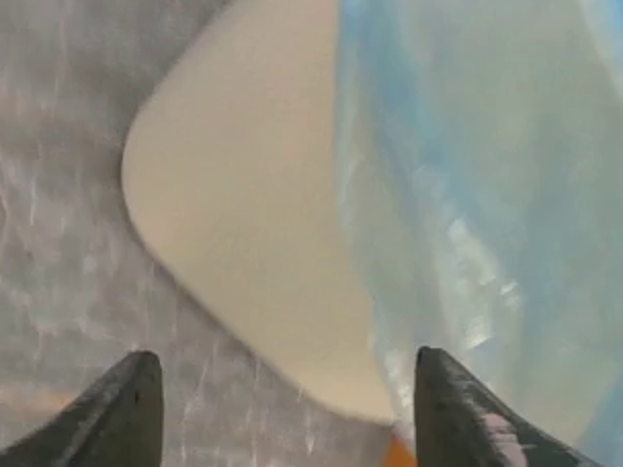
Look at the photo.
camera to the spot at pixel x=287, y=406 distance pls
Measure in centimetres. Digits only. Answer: 40.0
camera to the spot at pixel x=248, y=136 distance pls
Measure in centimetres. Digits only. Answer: 28.8
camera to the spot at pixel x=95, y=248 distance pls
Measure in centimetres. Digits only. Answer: 36.2
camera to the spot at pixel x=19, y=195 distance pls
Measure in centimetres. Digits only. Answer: 34.9
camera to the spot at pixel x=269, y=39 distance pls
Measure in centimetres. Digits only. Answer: 27.4
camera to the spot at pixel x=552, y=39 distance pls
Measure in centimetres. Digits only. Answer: 15.3
